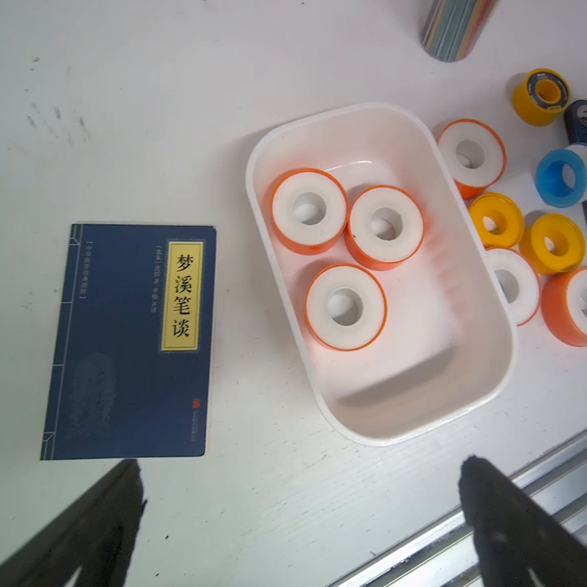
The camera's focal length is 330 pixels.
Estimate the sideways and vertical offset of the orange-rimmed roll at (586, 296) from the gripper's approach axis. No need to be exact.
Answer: Right: 26 centimeters, then down: 6 centimeters.
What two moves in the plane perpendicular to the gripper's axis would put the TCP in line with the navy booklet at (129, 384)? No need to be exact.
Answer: Left: 15 centimeters, then down: 10 centimeters.
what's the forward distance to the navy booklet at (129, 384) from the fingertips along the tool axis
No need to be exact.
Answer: Roughly 15 centimeters.
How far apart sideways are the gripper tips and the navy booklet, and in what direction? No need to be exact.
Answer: Left: 15 centimeters.
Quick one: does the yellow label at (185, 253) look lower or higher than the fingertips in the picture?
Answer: Higher.
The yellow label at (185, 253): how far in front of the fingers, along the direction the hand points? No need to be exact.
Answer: Roughly 22 centimeters.
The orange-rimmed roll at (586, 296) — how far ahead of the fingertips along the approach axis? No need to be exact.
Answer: Roughly 22 centimeters.
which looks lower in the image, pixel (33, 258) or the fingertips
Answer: The fingertips.
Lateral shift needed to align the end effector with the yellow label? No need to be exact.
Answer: Left: 11 centimeters.
